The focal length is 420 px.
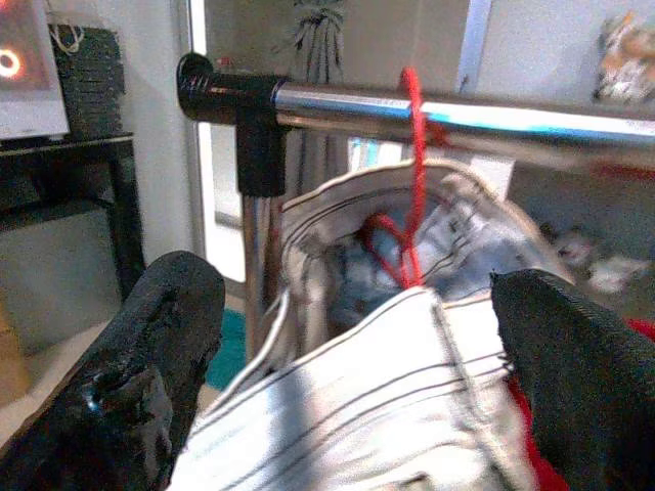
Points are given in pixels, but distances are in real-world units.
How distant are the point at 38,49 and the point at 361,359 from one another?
127.5 centimetres

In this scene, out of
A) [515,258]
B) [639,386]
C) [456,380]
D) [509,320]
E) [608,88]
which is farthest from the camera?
[608,88]

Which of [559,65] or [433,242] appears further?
[559,65]

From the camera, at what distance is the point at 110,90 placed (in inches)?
49.66

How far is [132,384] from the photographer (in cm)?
6.1

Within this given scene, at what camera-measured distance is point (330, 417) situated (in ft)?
0.46

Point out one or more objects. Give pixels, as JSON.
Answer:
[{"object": "red hanger", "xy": [417, 113]}]

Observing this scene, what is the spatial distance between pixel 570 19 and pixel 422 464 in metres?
1.08

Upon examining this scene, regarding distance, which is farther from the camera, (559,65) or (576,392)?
(559,65)

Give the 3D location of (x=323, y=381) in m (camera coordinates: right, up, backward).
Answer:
(-0.001, -0.050, -0.149)

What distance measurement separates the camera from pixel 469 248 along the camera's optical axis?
0.24 m

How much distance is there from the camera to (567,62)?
3.058ft

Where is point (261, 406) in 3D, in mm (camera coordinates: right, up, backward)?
(-24, -60, -151)

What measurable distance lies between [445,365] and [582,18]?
1.05 metres

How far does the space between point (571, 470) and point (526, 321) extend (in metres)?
0.03

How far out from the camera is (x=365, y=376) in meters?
0.14

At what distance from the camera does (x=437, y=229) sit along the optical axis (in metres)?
0.25

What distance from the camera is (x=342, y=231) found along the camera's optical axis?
25.7 centimetres
